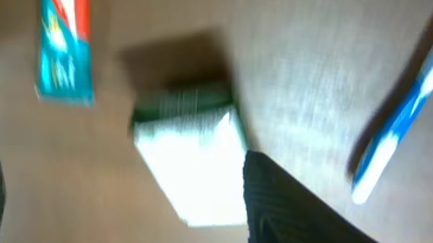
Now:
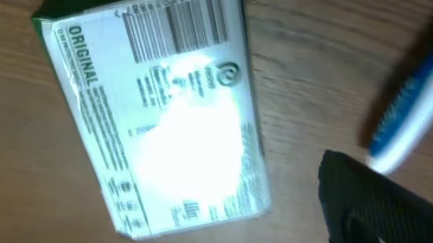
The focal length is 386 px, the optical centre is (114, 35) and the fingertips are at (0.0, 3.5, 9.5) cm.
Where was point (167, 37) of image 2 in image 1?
[200, 133]
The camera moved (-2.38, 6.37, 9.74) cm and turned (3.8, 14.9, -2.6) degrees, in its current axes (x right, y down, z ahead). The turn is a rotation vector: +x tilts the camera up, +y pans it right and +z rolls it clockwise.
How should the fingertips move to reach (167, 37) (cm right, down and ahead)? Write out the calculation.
Match in image 1: (200, 133)
Lens distortion: small
Without the rotation = (200, 133) rotated by (-3.8, -14.9, 2.6) degrees = (94, 160)
Shift in y = 160 - 37 = 123 px
Pixels from centre = 160 - 35 = 125 px
Depth = (focal length * move down - pixels from centre * move ahead) / shift = (386 * 6.37 - 125 * 9.74) / 123 = (2458.82 - 1217.5) / 123 = 1241.32 / 123 = 10.1 cm
Right of the camera = (x - centre x) * depth / focal length = (167 - 114) * 10.1 / 386 = 1.4 cm
Down from the camera = (y - centre y) * depth / focal length = (37 - 35) * 10.1 / 386 = 0.1 cm
From the fingertips = (right, down, depth) - fingertips = (1.4, 0.1, 10.1) - (0.0, 3.5, 9.5) = (1.4, -3.4, 0.6) cm
Is that point where the fingertips would close? no
